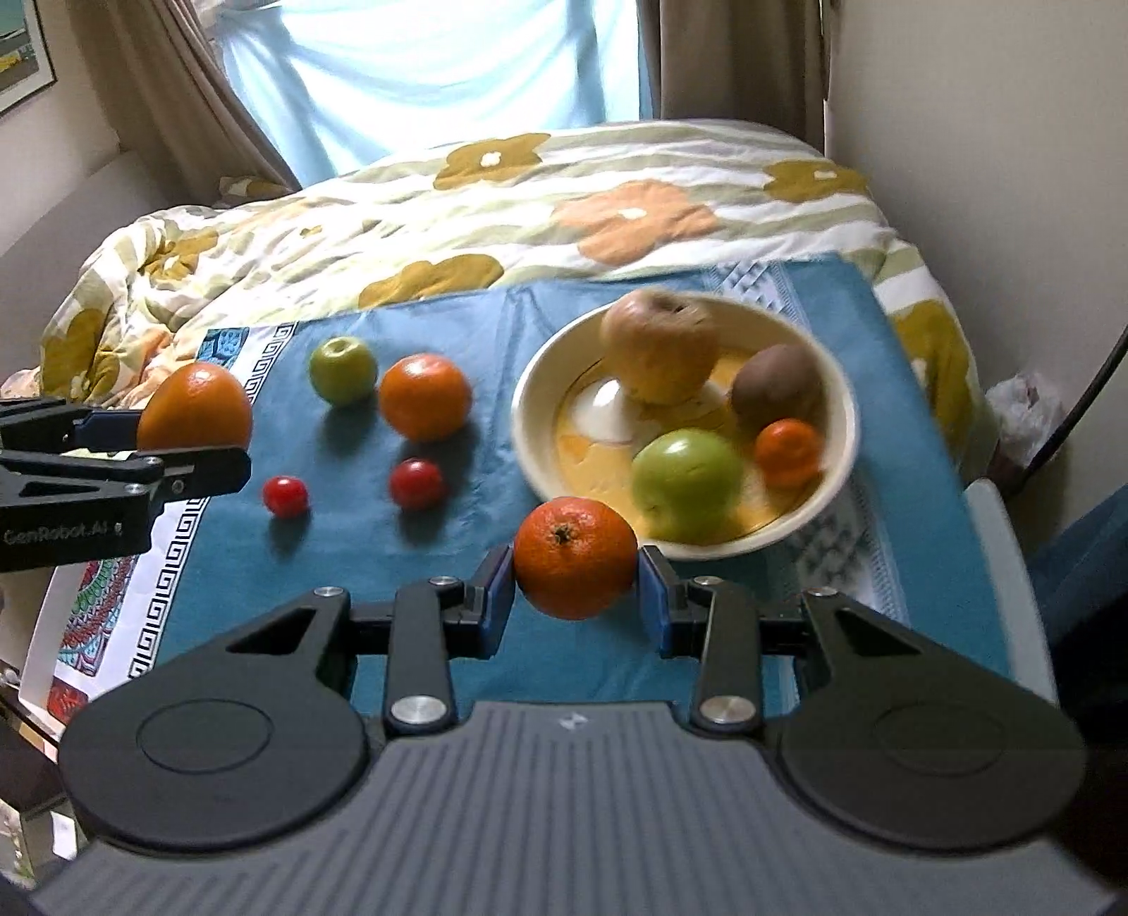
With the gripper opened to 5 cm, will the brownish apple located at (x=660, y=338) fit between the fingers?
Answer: no
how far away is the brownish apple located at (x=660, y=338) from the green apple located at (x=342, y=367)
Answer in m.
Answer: 0.222
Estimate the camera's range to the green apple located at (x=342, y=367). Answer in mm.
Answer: 350
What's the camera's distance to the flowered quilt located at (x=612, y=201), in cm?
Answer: 89.6
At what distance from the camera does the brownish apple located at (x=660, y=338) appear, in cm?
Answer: 28.2
